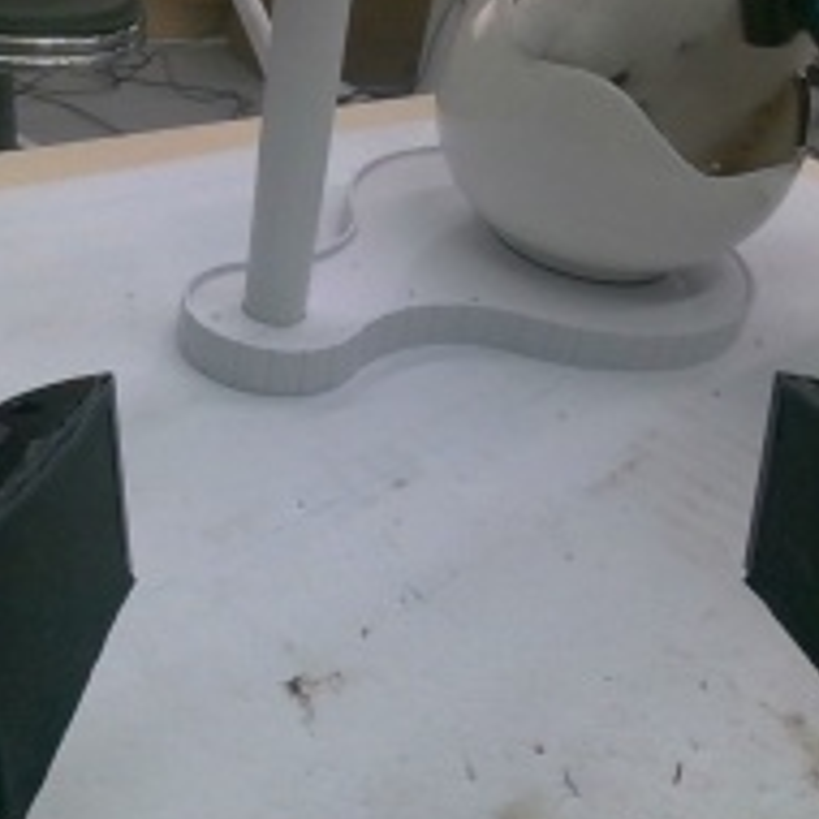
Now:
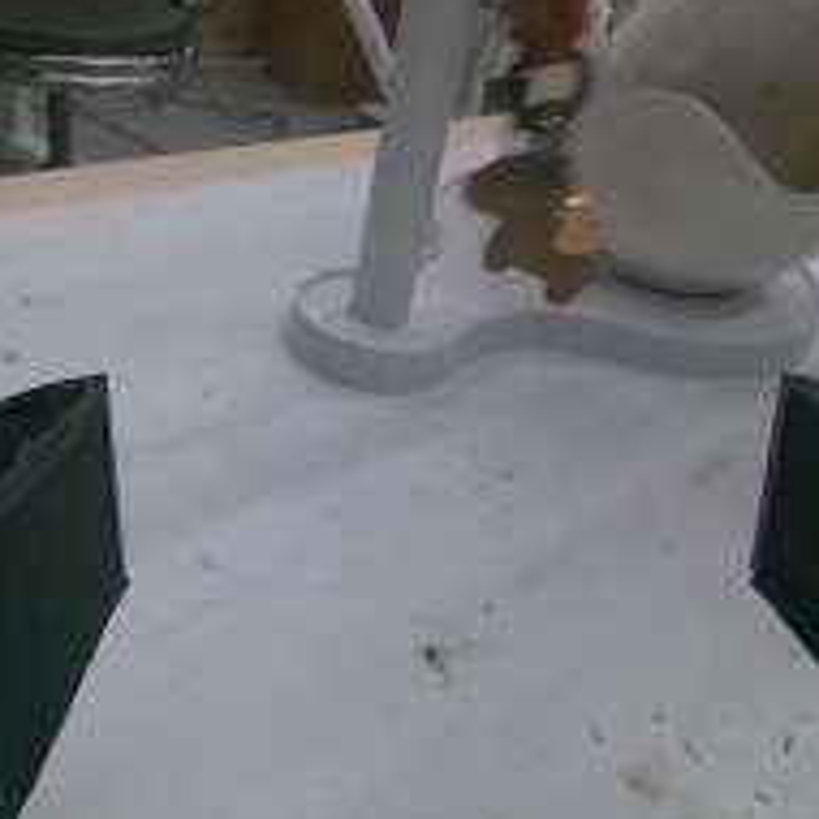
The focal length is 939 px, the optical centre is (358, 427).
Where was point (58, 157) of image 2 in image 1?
[2, 140]
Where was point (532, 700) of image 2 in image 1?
[402, 734]
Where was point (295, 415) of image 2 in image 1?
[176, 423]
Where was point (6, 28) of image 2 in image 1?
out of view
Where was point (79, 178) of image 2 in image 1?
out of view
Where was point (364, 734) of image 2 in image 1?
[212, 781]
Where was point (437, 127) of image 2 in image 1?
[321, 111]
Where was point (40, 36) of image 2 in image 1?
out of view
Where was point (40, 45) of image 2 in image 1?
out of view
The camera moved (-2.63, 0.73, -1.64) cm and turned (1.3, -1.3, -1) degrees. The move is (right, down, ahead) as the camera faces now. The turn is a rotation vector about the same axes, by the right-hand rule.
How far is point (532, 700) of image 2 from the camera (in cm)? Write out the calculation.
Same point in image 1: (402, 734)
Lens distortion: small
Without the rotation = (402, 734) rotated by (-1.3, 1.3, 1) degrees = (418, 759)
Disparity in x = 418 − 532 = -114 px
Pixels from centre = 418 − 358 = 60 px
Depth = (focal length × move right − pixels from centre × move ahead) ÷ disparity = (939 × (-2.63) − 60 × (-1.64)) ÷ (-114) = (-2469.57 − (-98.4)) ÷ (-114) = -2371.17 ÷ (-114) = 20.8 cm
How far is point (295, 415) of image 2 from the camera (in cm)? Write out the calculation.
Same point in image 1: (176, 423)
Lens distortion: small
Without the rotation = (176, 423) rotated by (-1.3, 1.3, 1) degrees = (198, 441)
Disparity in x = 198 − 295 = -97 px
Pixels from centre = 198 − 358 = -160 px
Depth = (focal length × move right − pixels from centre × move ahead) ÷ disparity = (939 × (-2.63) − (-160) × (-1.64)) ÷ (-97) = (-2469.57 − 262.4) ÷ (-97) = -2731.97 ÷ (-97) = 28.2 cm
